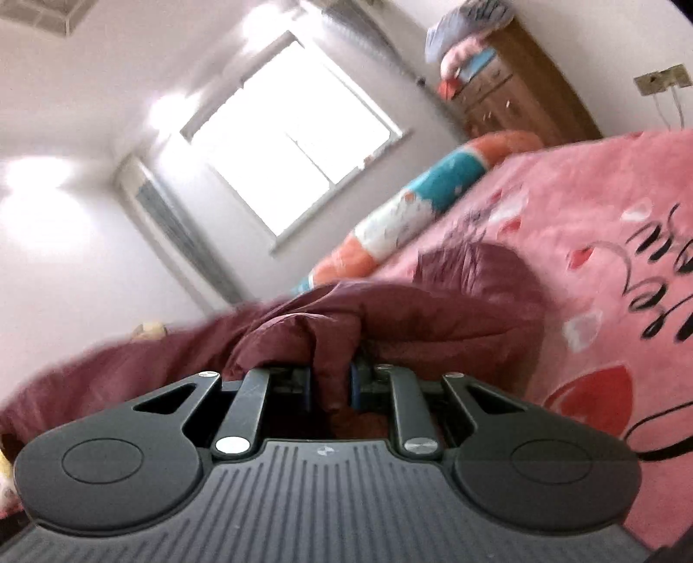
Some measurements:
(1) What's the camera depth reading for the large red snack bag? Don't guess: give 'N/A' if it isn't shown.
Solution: N/A
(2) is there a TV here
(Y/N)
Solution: N
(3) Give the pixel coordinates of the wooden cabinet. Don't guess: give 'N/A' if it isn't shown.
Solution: <519, 95>
